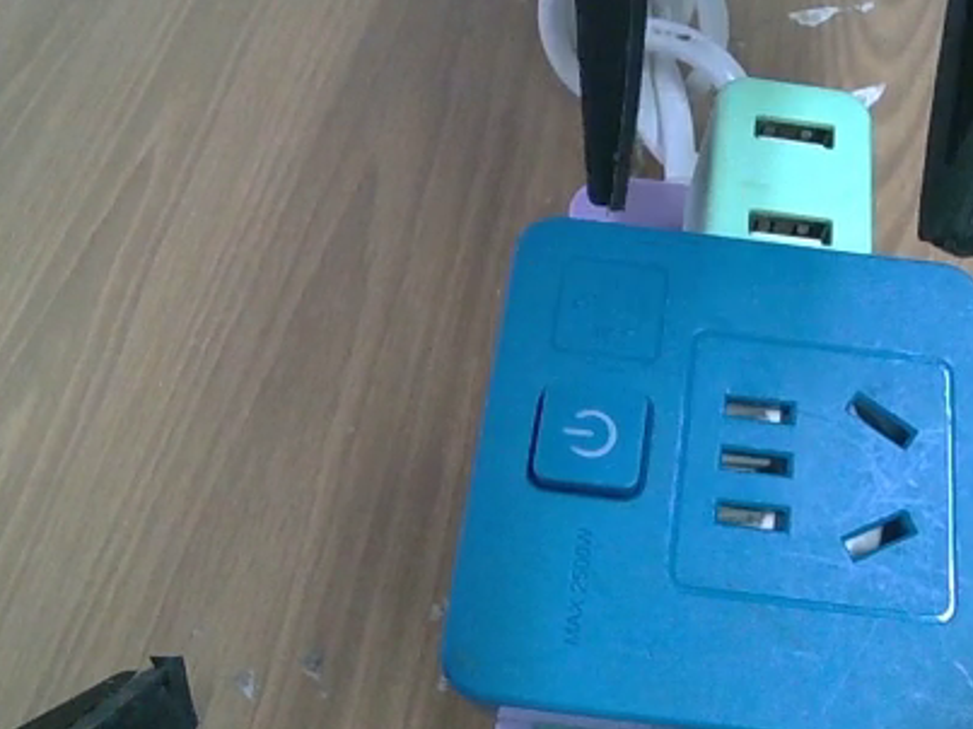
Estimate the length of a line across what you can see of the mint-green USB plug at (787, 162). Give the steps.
Real span ≈ 2.6 cm
Opposite edges: (701, 152), (869, 173)
Span in the image = √((869 − 701)² + (173 − 152)²) = 169 px
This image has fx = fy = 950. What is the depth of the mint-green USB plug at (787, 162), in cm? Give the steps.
Depth = focal length × real span / span in the image = 950 × 2.6 / 169 = 14.6 cm
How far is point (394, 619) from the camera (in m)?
0.202
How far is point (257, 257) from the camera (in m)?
0.250
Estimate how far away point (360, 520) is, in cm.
21.3
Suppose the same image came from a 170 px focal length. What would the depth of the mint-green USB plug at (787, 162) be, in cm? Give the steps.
Depth = focal length × real span / span in the image = 170 × 2.6 / 169 = 2.6 cm
